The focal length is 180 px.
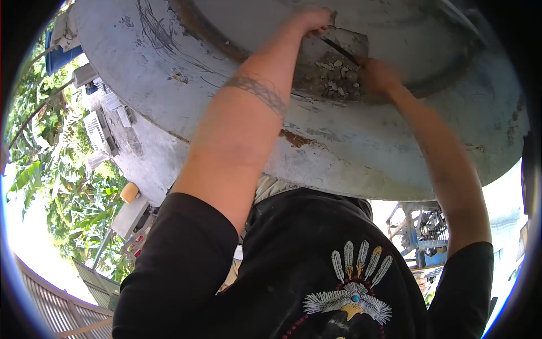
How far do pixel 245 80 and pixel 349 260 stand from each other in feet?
0.737

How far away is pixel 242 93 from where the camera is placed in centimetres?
16.7

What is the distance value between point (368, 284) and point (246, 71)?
0.863 ft

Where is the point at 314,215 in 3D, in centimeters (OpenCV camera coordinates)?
(7.4, 6.5, 27.3)

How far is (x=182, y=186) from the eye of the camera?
0.145 meters

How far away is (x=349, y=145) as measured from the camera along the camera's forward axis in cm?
34.5

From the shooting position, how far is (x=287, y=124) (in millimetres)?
383

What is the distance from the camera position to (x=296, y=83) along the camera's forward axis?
0.597 meters

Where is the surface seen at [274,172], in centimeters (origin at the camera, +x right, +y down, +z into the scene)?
(0.9, -0.4, 27.3)

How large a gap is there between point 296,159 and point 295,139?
6.3 centimetres

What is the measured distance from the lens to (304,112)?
45.2 centimetres

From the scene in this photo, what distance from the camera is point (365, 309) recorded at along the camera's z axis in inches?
4.09

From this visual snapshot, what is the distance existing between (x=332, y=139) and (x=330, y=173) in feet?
0.369

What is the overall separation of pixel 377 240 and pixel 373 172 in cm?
16.7

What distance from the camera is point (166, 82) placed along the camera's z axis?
11.44 inches

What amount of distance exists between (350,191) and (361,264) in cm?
14.2

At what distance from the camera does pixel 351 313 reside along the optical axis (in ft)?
0.342

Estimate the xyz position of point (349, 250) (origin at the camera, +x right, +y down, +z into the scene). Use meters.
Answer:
(0.088, 0.082, 0.164)
